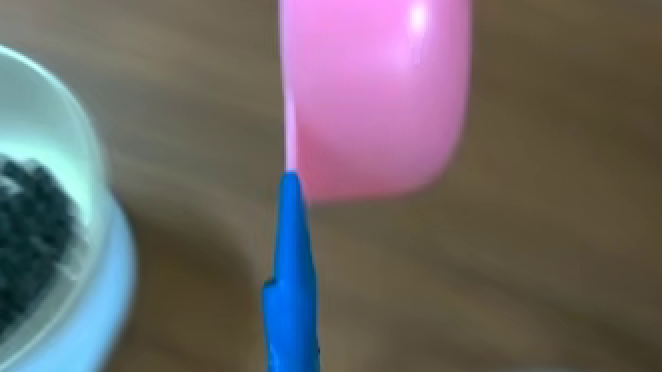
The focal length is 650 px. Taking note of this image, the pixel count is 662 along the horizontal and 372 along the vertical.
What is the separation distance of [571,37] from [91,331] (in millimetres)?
354

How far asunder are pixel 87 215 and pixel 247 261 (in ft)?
0.296

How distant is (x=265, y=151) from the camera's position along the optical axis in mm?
394

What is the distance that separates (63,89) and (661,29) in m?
0.388

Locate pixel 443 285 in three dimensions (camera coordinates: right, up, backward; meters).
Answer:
(0.062, -0.056, -0.364)

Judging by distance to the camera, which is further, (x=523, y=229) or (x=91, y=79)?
(x=91, y=79)

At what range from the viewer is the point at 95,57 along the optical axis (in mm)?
417

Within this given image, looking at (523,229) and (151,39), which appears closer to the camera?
(523,229)

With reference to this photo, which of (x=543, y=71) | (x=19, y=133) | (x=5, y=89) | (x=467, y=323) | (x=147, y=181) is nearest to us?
(x=5, y=89)

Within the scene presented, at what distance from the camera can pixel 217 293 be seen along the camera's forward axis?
0.353m

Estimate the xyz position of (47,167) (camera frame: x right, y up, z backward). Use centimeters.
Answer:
(-14.6, 1.0, -32.8)

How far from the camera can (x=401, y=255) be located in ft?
1.215

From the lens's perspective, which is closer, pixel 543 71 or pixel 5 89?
pixel 5 89

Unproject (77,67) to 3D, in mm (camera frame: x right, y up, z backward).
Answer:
(-163, 76, -413)

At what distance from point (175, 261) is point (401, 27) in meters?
0.270

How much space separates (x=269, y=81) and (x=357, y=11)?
303 mm

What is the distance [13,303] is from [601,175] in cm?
33.6

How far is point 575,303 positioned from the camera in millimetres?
364

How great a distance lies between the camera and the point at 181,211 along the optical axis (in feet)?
1.225

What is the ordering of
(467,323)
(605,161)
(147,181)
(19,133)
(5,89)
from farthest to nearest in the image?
(605,161), (147,181), (467,323), (19,133), (5,89)

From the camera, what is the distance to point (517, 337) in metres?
0.353

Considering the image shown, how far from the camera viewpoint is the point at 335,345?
345mm

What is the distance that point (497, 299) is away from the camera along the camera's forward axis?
0.362 m
